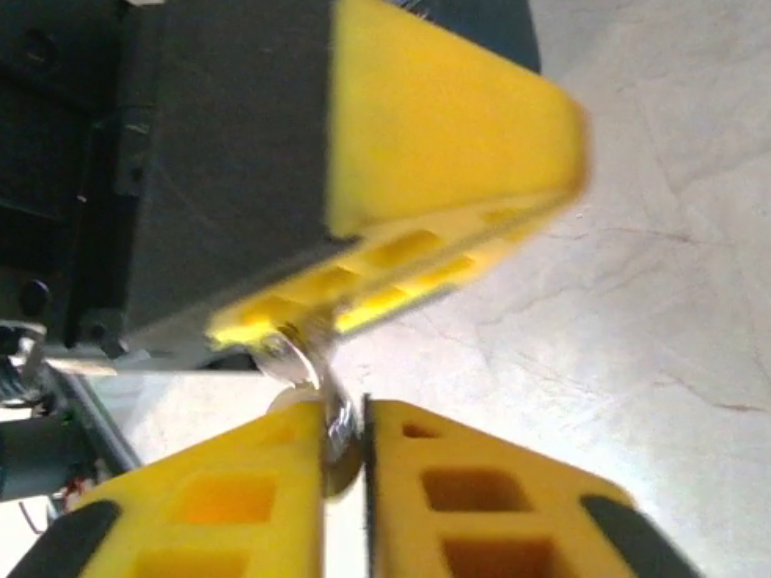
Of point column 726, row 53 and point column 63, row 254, point column 726, row 53 is lower.
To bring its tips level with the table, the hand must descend 6.1 inches.
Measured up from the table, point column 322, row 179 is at 6.8 inches.
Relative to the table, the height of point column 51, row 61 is 7.6 inches.
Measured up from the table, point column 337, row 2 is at 6.7 inches.
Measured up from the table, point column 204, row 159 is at 7.1 inches.
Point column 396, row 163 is 6.6 inches above the table.
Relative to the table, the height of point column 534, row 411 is 0.0 inches.
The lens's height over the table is 8.8 inches.
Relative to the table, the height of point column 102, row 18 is 7.2 inches.
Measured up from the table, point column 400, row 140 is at 6.5 inches.
